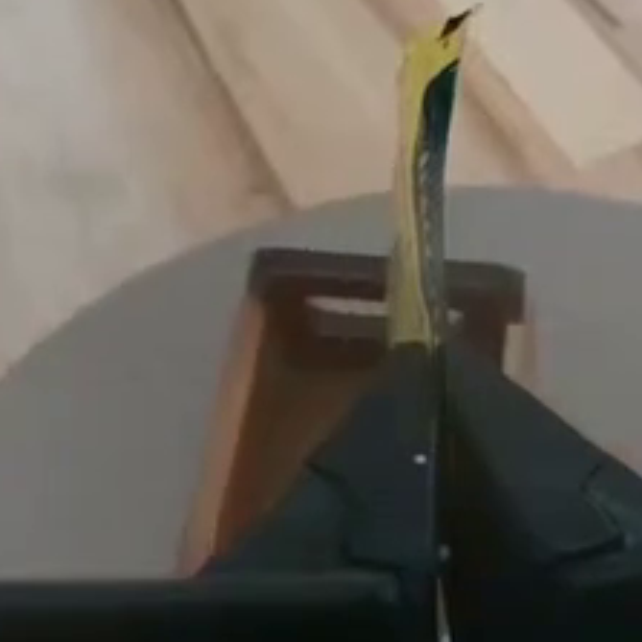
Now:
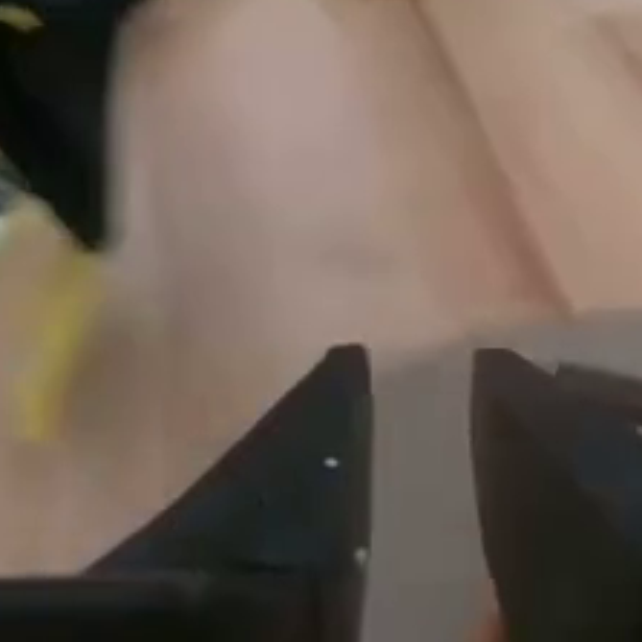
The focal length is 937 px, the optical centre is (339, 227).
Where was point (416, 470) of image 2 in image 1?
[158, 378]
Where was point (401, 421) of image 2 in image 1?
[141, 334]
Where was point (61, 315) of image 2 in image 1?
out of view
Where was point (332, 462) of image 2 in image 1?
on the gripper
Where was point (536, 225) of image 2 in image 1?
[260, 129]
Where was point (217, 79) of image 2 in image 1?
out of view
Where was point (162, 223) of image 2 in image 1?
out of view
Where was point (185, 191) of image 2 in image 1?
out of view
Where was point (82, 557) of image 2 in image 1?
out of view
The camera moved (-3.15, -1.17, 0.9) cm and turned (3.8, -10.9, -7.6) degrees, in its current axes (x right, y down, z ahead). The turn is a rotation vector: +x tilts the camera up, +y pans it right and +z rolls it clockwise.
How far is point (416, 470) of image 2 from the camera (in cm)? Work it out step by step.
In image 1: (158, 378)
Lens distortion: small
Without the rotation = (158, 378) rotated by (-3.8, 10.9, 7.6) degrees = (315, 425)
Parallax in x = 315 - 416 = -101 px
Pixels from centre = 315 - 339 = -24 px
Depth = (focal length * move right - pixels from centre * move ahead) / parallax = (937 * (-3.15) - (-24) * 0.9) / (-101) = (-2951.55 - (-21.6)) / (-101) = -2929.95 / (-101) = 29.0 cm
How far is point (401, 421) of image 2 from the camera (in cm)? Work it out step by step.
In image 1: (141, 334)
Lens distortion: small
Without the rotation = (141, 334) rotated by (-3.8, 10.9, 7.6) degrees = (305, 379)
Parallax in x = 305 - 401 = -96 px
Pixels from centre = 305 - 339 = -34 px
Depth = (focal length * move right - pixels from centre * move ahead) / parallax = (937 * (-3.15) - (-34) * 0.9) / (-96) = (-2951.55 - (-30.6)) / (-96) = -2920.95 / (-96) = 30.4 cm
